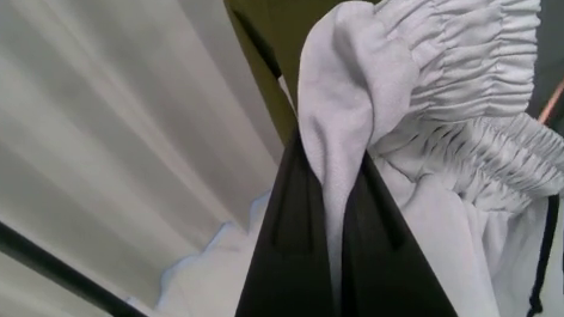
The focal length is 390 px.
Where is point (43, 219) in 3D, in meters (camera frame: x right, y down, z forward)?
(-0.646, 0.165, 1.066)

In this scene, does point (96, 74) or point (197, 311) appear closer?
point (96, 74)

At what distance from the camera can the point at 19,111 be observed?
935 millimetres

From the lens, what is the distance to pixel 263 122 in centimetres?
130.8

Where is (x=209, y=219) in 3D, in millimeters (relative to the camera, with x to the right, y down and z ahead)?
(-263, 223, 1447)

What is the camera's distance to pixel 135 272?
52.88 inches

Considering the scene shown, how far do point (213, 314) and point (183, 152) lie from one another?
0.56 meters

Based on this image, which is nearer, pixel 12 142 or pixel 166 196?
pixel 12 142

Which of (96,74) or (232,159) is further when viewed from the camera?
(232,159)

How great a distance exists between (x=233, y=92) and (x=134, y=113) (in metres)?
0.29

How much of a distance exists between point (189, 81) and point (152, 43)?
15.0 cm

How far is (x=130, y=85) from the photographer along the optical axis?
3.293 ft

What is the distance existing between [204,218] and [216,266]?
17.7 cm

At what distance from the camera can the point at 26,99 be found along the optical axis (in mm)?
927

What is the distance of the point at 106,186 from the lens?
116.4 centimetres

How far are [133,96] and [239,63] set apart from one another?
12.49 inches

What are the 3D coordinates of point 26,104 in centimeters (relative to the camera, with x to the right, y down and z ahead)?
(-61.2, -13.0, 93.2)

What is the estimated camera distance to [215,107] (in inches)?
46.80

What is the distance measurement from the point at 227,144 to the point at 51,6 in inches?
24.78

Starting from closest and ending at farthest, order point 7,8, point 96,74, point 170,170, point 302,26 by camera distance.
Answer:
point 302,26 → point 7,8 → point 96,74 → point 170,170

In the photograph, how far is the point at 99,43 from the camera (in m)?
0.93

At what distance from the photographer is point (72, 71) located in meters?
0.94

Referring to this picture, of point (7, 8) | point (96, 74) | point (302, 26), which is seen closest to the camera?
point (302, 26)
